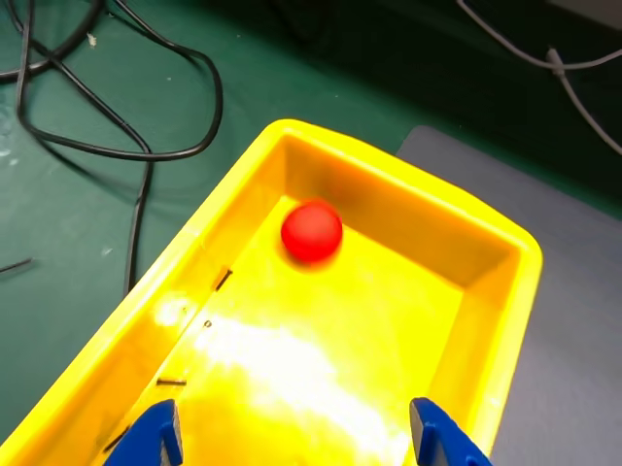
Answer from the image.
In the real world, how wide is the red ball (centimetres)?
4
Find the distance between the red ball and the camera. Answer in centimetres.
20
